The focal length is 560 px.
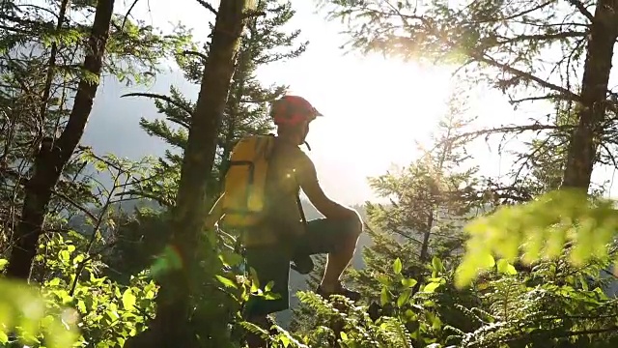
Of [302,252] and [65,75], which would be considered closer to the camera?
[302,252]

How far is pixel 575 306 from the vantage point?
1.46m

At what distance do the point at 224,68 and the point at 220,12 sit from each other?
258mm

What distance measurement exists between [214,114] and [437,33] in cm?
640

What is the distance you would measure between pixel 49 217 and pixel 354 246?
509 cm

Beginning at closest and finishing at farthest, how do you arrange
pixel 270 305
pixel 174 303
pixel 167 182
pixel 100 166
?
pixel 174 303 → pixel 270 305 → pixel 100 166 → pixel 167 182

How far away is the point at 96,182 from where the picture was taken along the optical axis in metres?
7.52

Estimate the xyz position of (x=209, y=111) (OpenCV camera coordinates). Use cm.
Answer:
(-45, -28, 250)

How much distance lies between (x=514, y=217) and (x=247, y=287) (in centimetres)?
153

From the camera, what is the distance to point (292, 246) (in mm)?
3768

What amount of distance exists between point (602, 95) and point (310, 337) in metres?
6.76

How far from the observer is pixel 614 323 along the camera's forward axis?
1.28 metres

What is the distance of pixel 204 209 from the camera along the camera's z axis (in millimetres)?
2480

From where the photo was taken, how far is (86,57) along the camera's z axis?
6.54 m

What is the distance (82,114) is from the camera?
6.74 metres

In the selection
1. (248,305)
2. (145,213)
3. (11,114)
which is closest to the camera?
(248,305)

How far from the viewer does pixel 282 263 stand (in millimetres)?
3703

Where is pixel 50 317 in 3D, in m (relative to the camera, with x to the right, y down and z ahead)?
(-0.75, 0.42, 1.62)

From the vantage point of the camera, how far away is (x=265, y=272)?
12.1 ft

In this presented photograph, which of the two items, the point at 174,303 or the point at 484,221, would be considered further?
the point at 174,303

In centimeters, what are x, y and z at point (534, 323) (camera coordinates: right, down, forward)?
(52, 35, 129)

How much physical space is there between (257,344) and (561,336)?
2245 millimetres
